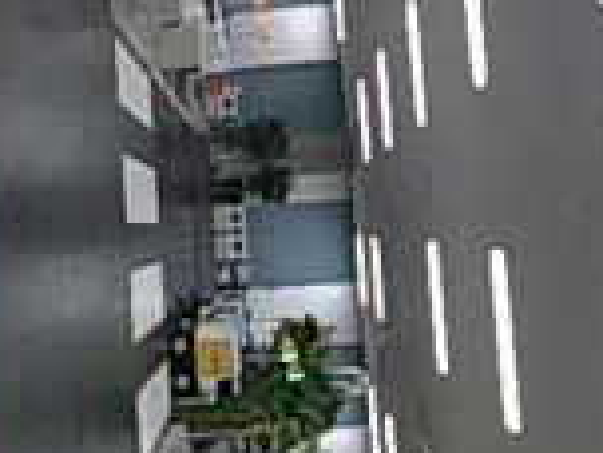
How far from the camera would you say the spot at pixel 339,145 is (m)?
13.1 m
Please give distance of the spot at pixel 521,13 from the spot at pixel 243,252. Give it in m.
8.4 m
The spot at pixel 521,13 is how far from the camera (m)?
5.5 m
distance from camera to the spot at pixel 243,252 (m)?
13.5 m
